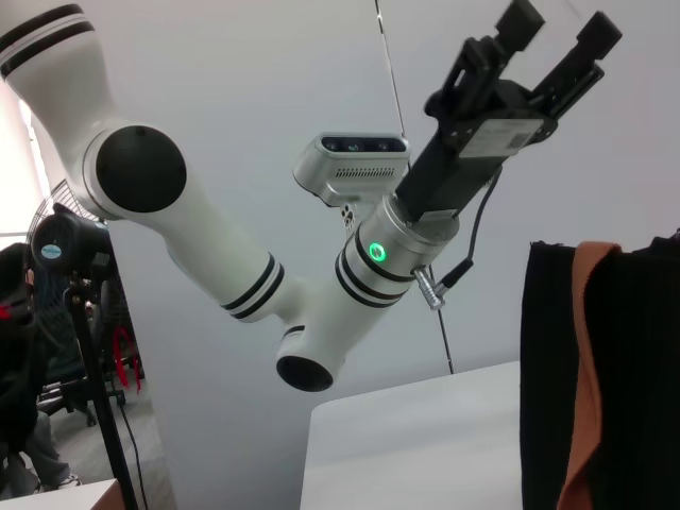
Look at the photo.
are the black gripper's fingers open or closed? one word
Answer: open
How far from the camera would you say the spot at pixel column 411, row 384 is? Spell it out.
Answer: eight hundred thirty-three millimetres
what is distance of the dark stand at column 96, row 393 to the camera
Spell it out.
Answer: one thousand five hundred seventy millimetres
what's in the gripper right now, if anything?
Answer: nothing, it's empty
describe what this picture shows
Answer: A white robot arm with black joint caps, a camera and a black two-finger gripper is raised in front of a pale wall, with a white surface below, black and brown fabric on the right, and a fan and some clutter on the left.
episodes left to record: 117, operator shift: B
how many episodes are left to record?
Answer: There are 117 episodes left to record.
